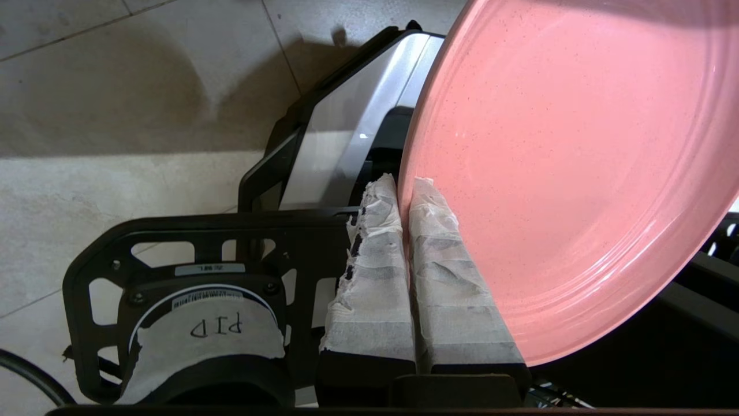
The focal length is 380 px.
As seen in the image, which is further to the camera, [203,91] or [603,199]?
[203,91]

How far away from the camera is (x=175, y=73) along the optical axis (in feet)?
1.892

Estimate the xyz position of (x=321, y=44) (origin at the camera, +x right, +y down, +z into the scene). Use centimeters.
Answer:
(-8.3, -29.1, 64.3)

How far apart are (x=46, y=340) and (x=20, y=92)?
43.3cm

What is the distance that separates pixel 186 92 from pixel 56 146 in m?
0.202

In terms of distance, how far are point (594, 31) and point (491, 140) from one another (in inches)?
2.43

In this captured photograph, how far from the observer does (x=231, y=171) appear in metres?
0.672

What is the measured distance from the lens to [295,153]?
0.469m

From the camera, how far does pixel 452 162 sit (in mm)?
155

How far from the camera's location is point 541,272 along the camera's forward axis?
0.650 feet

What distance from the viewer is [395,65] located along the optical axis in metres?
0.448

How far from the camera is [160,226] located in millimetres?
226

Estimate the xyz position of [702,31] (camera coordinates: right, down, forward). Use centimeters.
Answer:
(15.0, -8.2, 16.6)

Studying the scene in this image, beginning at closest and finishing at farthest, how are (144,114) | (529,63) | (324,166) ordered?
1. (529,63)
2. (324,166)
3. (144,114)

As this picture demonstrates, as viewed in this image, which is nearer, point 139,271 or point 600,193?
point 600,193

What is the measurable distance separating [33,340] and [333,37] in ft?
2.454

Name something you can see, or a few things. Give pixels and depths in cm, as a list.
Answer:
- floor (116, 87): 55.4 cm

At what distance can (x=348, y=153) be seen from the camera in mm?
472
